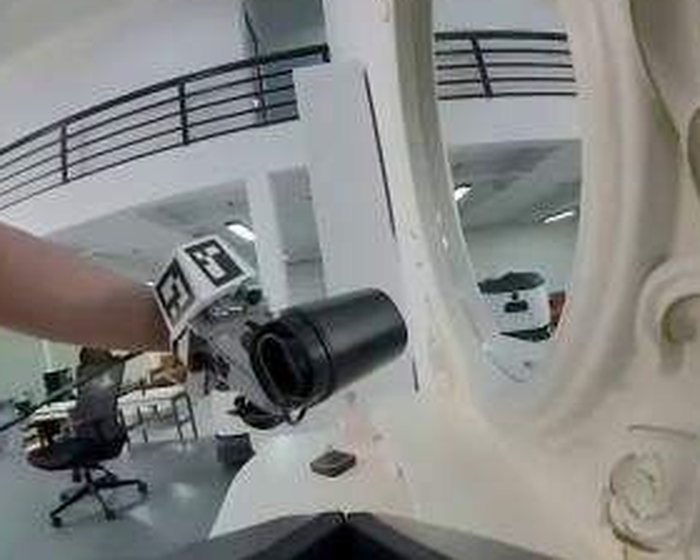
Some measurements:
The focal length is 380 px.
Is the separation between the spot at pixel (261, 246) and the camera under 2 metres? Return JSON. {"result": false}
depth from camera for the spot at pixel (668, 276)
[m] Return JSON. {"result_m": 0.14}
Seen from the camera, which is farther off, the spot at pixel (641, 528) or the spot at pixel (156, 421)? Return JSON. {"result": "spot at pixel (156, 421)"}
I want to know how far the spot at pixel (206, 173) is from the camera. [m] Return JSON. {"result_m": 3.43}
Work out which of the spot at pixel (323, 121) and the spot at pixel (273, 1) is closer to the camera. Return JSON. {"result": "spot at pixel (323, 121)"}
